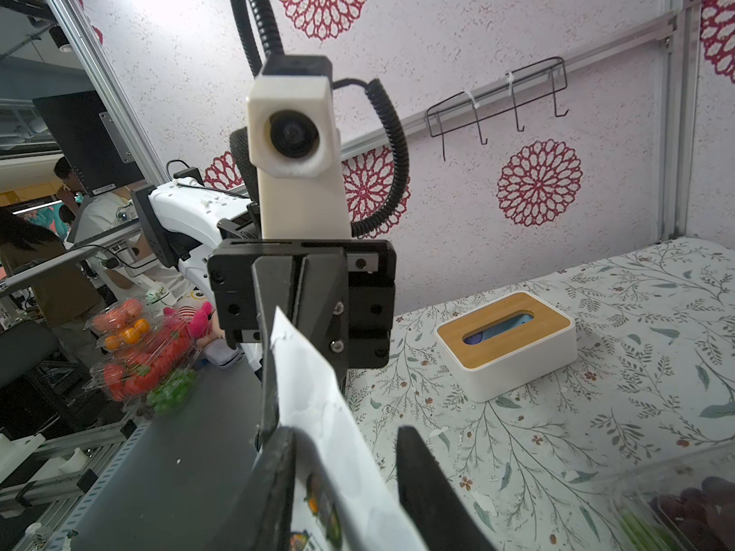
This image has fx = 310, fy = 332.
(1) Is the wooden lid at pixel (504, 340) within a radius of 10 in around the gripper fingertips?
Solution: No
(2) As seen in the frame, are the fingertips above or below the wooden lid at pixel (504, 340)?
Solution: Below
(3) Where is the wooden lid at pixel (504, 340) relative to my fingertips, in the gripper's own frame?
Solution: 9.3 in right, 8.2 in down, 12.3 in forward
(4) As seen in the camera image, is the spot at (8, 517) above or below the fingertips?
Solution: Below
